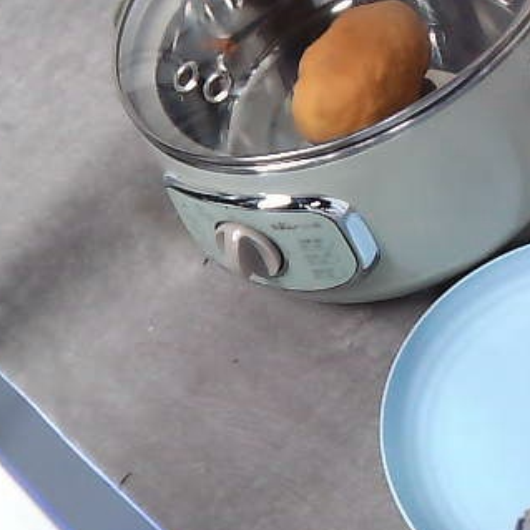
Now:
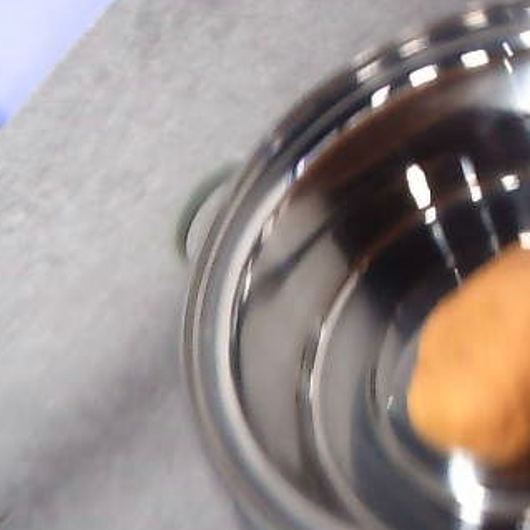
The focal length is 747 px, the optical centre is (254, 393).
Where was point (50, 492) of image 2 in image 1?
[11, 290]
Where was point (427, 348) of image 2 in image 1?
[306, 65]
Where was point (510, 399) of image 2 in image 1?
[360, 82]
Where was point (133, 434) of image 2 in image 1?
[82, 237]
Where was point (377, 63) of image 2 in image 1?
out of view
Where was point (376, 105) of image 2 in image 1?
out of view
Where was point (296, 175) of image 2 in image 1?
out of view
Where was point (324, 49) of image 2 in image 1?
out of view
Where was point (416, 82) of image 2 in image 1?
out of view
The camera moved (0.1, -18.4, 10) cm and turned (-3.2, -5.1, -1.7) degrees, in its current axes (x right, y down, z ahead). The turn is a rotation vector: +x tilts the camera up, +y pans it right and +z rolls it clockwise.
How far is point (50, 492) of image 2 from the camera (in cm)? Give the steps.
Match in image 1: (11, 290)
Lens distortion: small
With the camera's turn undone = (11, 290) rotated by (3.2, 5.1, 1.7) degrees = (84, 244)
Shift in y = 244 − 492 = -248 px
Pixels from centre = 244 − 393 = -149 px
Depth = (focal length × move down − pixels from centre × move ahead) / shift = (747 × (-18.4) − (-149) × 10) / (-248) = (-13744.8 − (-1490)) / (-248) = -12254.8 / (-248) = 49.4 cm
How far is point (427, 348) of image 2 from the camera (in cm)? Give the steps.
Match in image 1: (306, 65)
Lens distortion: small
With the camera's turn undone = (306, 65) rotated by (3.2, 5.1, 1.7) degrees = (387, 13)
Shift in y = 13 − 348 = -335 px
Pixels from centre = 13 − 393 = -380 px
Depth = (focal length × move down − pixels from centre × move ahead) / shift = (747 × (-18.4) − (-380) × 10) / (-335) = (-13744.8 − (-3800)) / (-335) = -9944.8 / (-335) = 29.7 cm
